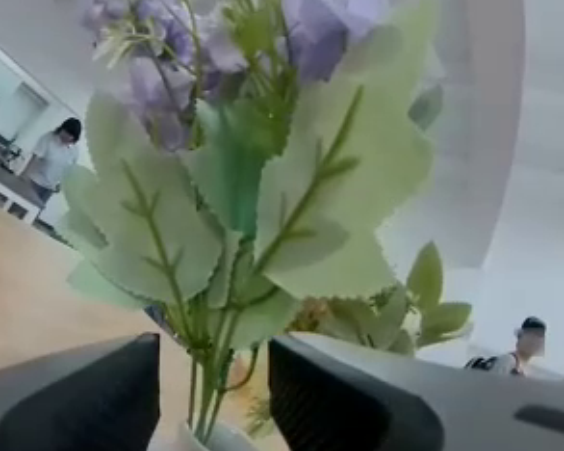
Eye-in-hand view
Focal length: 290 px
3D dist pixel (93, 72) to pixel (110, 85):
0.41 m.
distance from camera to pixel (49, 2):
2.89 m.
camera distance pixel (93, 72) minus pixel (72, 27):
0.64 m.
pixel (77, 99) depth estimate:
4.09 m.
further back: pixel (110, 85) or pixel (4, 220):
Pixel (110, 85).
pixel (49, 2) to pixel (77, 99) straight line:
1.80 m.
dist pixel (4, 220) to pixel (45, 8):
5.17 m.
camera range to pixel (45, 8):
2.90 m.
